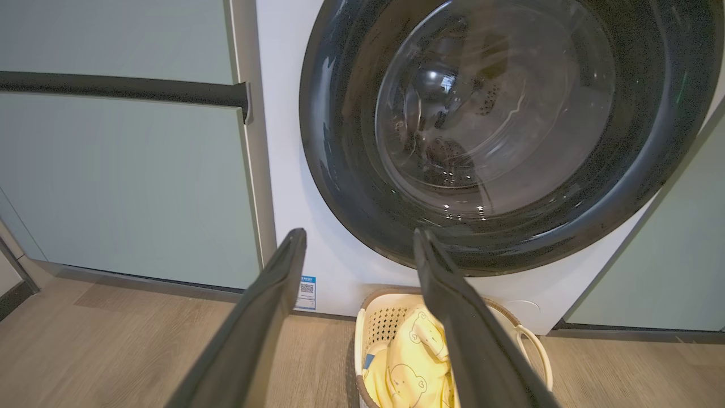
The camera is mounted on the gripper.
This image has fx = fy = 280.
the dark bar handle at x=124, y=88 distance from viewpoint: 374 mm
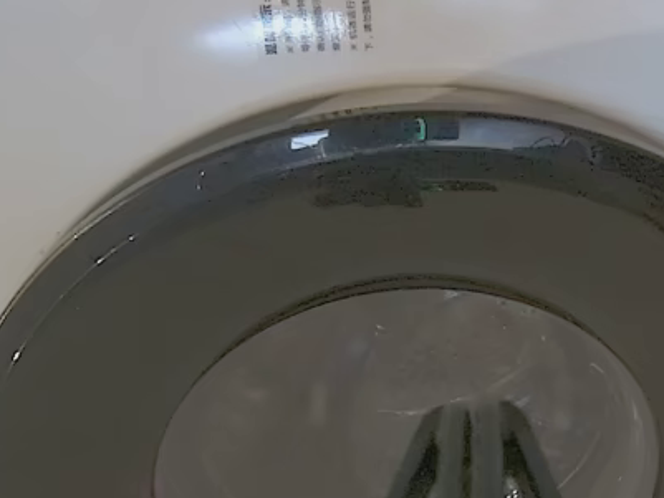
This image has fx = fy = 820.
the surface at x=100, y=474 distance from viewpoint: 433 mm
